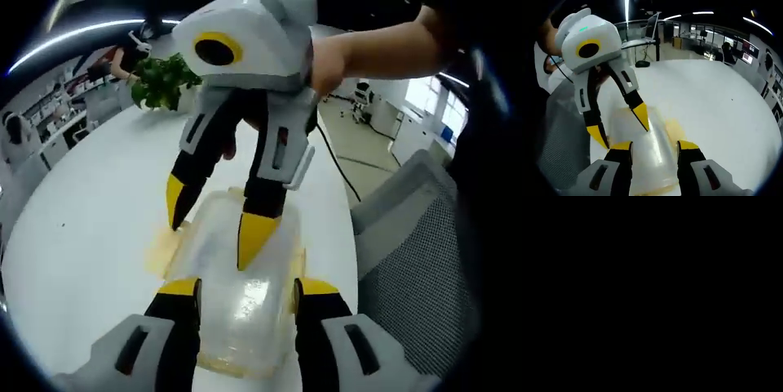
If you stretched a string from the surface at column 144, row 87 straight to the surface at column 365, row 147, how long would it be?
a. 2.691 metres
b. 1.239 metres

a.

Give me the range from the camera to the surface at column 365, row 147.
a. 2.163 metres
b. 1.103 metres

a.

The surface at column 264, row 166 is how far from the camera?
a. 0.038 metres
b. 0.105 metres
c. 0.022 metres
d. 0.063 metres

b.

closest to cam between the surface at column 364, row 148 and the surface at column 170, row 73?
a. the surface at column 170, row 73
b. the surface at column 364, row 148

a.

